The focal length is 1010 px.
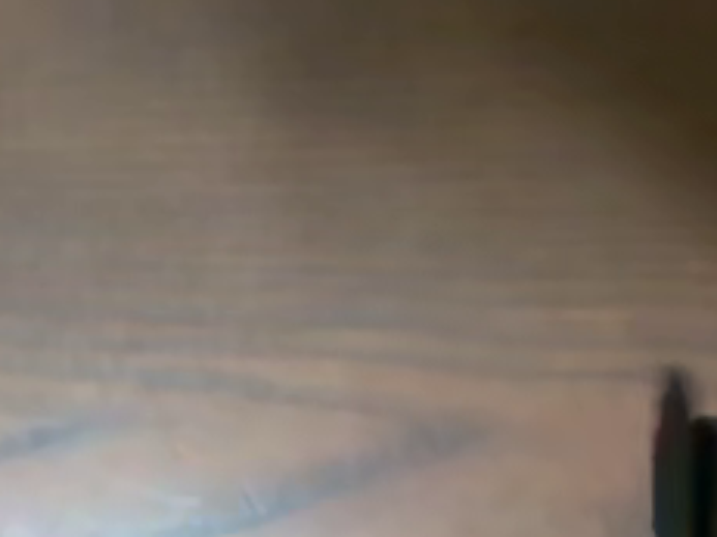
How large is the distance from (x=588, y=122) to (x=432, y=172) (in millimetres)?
47

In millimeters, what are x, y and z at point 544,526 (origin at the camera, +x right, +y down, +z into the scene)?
(48, 69, 301)

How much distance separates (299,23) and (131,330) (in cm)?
10.6

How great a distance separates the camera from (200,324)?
29.6 cm

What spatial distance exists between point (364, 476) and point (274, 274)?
62 millimetres

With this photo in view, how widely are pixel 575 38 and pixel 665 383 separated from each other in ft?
0.33

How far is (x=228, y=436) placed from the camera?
0.966 ft

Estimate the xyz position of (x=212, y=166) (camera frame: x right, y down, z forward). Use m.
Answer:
(-0.044, -0.031, 0.300)

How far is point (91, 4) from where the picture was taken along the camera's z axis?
30.0 centimetres

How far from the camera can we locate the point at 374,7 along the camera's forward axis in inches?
12.12

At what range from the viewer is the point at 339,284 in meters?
0.30

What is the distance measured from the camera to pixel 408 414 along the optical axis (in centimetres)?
30.0

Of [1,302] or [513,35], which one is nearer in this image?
[1,302]

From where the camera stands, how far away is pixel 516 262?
0.31m

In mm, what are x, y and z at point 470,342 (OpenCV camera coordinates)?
(29, 20, 303)

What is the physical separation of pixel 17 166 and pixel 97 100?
0.03 meters

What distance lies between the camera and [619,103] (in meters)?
0.31

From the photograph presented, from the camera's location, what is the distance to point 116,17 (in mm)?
300
